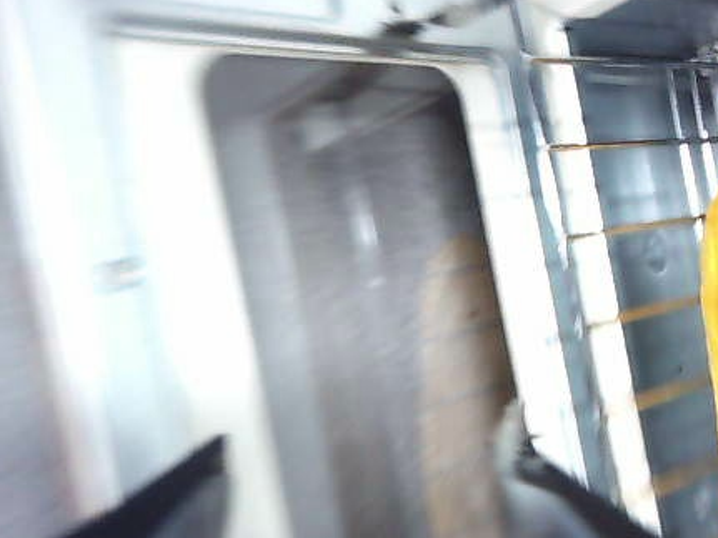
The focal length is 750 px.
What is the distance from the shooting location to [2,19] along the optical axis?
7.51 inches

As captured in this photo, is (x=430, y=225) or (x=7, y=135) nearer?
(x=7, y=135)

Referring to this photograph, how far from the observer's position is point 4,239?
185 millimetres

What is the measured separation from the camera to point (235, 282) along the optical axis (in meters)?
0.217

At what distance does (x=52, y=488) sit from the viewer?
0.183 meters

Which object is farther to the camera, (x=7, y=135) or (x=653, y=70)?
(x=653, y=70)

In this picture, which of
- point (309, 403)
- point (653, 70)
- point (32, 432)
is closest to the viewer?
point (32, 432)

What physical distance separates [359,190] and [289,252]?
35 mm

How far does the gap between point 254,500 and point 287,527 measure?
15 millimetres

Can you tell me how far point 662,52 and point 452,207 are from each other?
4.26 inches

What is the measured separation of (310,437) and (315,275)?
0.050 metres

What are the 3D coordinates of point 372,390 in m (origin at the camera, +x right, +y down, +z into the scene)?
(0.004, 0.039, 0.241)

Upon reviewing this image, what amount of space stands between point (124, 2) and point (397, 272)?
115 mm

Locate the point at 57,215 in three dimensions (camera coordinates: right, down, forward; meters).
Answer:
(-0.073, -0.013, 0.185)

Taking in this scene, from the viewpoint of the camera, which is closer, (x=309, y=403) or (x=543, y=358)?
(x=309, y=403)

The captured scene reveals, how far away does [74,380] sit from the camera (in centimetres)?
18.4

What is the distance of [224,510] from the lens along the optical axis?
12.2 centimetres

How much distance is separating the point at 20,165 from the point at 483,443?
0.173 metres

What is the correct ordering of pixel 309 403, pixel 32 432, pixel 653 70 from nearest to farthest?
pixel 32 432, pixel 309 403, pixel 653 70

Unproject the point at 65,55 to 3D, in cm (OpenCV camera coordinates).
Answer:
(-7.3, -5.3, 19.2)

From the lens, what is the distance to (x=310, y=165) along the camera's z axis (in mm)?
239

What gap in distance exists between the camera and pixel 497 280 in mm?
272

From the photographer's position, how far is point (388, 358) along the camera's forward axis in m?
0.247
